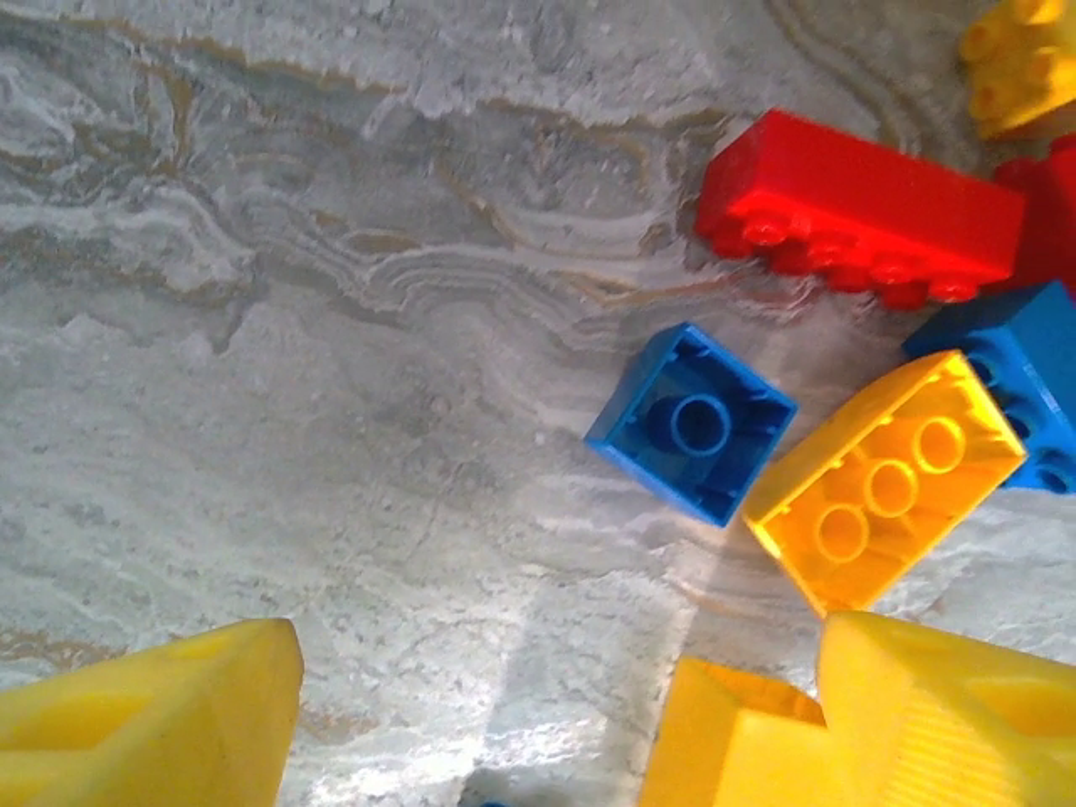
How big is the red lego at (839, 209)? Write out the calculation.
Actual size ≈ 7.0 cm
Opposite edges: (709, 170), (1013, 263)
Apparent size = sqrt((1013 - 709)^2 + (263 - 170)^2) = 318 px
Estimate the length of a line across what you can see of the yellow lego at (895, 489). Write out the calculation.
Actual size ≈ 3.6 cm
Opposite edges: (834, 415), (937, 541)
Apparent size = sqrt((937 - 834)^2 + (541 - 415)^2) = 163 px
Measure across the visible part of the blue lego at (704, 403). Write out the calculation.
Actual size ≈ 3.3 cm
Opposite edges: (651, 488), (734, 356)
Apparent size = sqrt((734 - 651)^2 + (488 - 356)^2) = 156 px
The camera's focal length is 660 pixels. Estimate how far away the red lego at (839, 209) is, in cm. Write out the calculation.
Depth = focal length * actual size / apparent size = 660 * 7.0 / 318 = 14.5 cm
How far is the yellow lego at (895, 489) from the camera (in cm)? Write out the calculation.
Depth = focal length * actual size / apparent size = 660 * 3.6 / 163 = 14.6 cm
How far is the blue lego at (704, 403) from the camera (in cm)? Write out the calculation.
Depth = focal length * actual size / apparent size = 660 * 3.3 / 156 = 14.0 cm
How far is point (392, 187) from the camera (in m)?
0.15
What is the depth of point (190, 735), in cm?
6.8
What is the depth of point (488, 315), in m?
0.15
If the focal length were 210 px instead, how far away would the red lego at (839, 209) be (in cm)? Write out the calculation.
Depth = focal length * actual size / apparent size = 210 * 7.0 / 318 = 4.6 cm
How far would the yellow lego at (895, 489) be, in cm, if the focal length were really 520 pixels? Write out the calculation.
Depth = focal length * actual size / apparent size = 520 * 3.6 / 163 = 11.5 cm
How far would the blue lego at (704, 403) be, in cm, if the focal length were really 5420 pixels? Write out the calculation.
Depth = focal length * actual size / apparent size = 5420 * 3.3 / 156 = 114.7 cm
